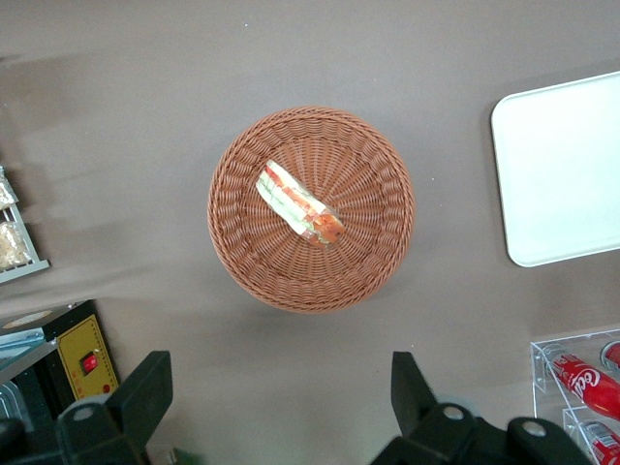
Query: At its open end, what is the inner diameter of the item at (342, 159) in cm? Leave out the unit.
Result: 27.4
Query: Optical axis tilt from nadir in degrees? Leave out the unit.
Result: 9
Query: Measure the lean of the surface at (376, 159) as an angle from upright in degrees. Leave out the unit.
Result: 28
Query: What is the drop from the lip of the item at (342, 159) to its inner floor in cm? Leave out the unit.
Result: 4.4
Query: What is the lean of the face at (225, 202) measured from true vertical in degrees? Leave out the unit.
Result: 34
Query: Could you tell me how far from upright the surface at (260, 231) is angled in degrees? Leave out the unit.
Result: 88
